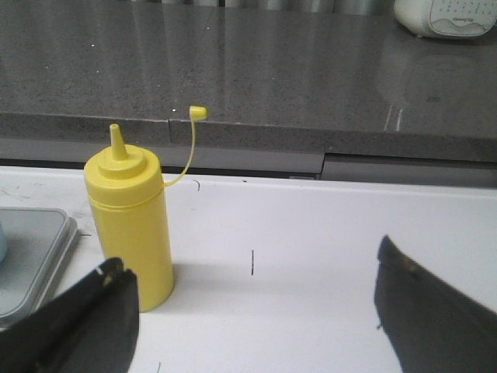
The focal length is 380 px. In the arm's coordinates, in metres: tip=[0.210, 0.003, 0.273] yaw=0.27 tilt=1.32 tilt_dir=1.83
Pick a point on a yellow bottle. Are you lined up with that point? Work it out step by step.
Yellow bottle: pixel (123, 176)
Spot straight below the gripper: below the image
Error right in the image ≈ -0.098 m
Error up in the image ≈ 0.169 m
Image right, in the arm's axes = (cos(yaw), sin(yaw)) = (cos(0.27), sin(0.27)) = (0.964, 0.267)
Image up, in the arm's axes = (-sin(yaw), cos(yaw)) = (-0.267, 0.964)
Move = error right · image right + error up · image up = -0.098 · (0.964, 0.267) + 0.169 · (-0.267, 0.964) = (-0.140, 0.137) m
Target = tip + move = (0.210, 0.003) + (-0.140, 0.137) = (0.070, 0.140) m
Distance to move = √((-0.140)² + 0.137²) = 0.196 m
Lined up (within 0.02 m)? 0.196 ≥ 0.02, so no
